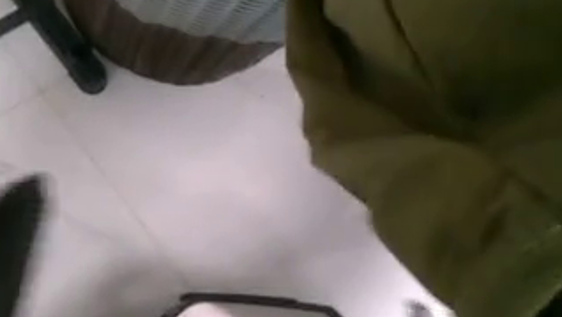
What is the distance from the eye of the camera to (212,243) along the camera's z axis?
80.4 centimetres

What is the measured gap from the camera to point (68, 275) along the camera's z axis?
0.70 metres

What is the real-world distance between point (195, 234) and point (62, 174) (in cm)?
20.2

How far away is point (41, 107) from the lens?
2.437 feet

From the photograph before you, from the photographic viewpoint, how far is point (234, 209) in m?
0.83

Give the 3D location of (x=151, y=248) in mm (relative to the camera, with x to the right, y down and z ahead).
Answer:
(-178, 124, 761)

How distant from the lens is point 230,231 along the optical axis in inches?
32.35

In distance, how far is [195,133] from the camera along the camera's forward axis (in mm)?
840

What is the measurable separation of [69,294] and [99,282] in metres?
0.04

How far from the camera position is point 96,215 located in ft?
2.42

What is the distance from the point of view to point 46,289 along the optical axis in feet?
2.24

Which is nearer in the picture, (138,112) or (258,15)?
(258,15)

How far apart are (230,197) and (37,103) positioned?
0.992 feet

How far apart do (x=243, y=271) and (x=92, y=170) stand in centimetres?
25.7

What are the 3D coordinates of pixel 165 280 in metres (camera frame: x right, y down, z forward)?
(-0.158, 0.168, 0.758)

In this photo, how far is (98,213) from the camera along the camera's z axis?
2.429 feet

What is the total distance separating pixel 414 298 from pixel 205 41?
0.52 meters

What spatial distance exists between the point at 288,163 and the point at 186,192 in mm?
177

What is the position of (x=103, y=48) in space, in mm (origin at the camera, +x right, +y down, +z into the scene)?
(-245, -152, 774)

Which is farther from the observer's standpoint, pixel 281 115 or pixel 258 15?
pixel 281 115
